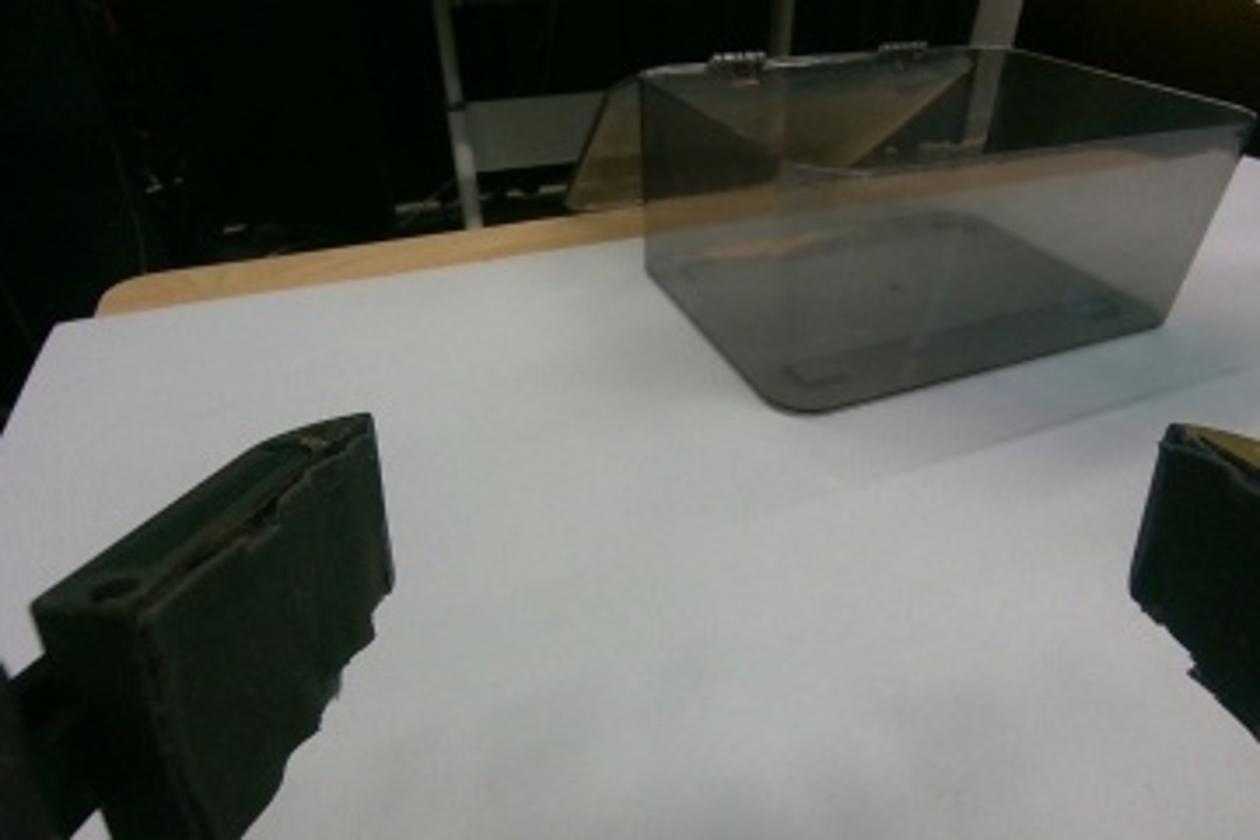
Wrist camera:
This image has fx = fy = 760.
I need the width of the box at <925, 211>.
26.1 centimeters
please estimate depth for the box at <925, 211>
26.8 centimeters
